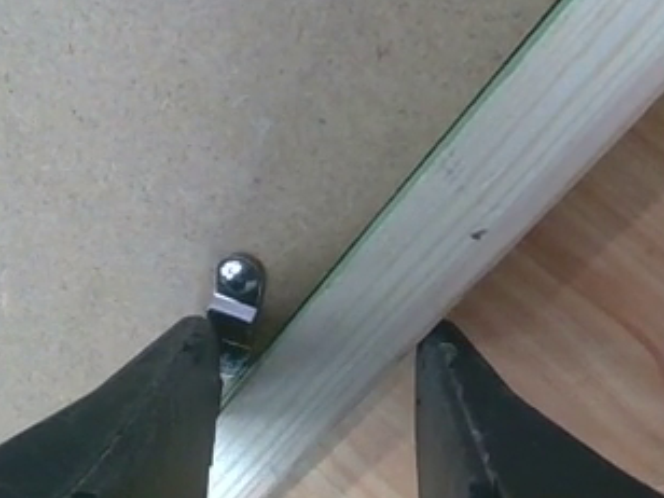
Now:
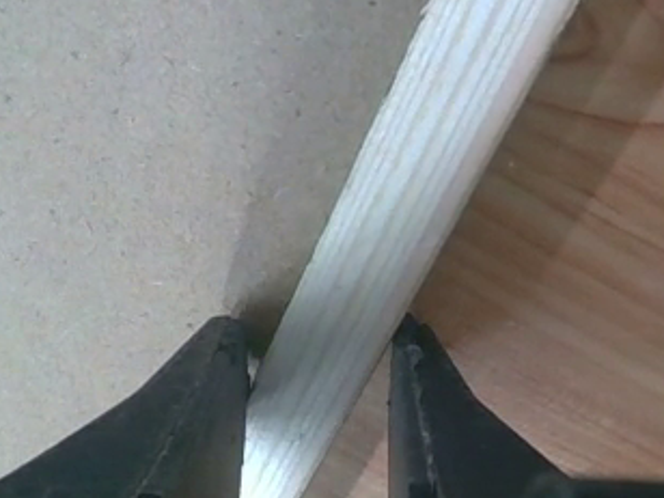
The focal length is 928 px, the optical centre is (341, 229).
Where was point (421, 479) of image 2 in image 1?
on the gripper
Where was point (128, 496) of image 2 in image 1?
on the gripper
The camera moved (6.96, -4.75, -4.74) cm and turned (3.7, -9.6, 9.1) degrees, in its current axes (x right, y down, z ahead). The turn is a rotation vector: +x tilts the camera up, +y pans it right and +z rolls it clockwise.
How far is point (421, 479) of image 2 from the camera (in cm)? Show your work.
Same point in image 1: it moves with the camera, so can't triangulate
Estimated depth ≈ 8.5 cm
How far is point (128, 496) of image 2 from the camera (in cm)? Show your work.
Same point in image 1: it moves with the camera, so can't triangulate
Estimated depth ≈ 7.9 cm
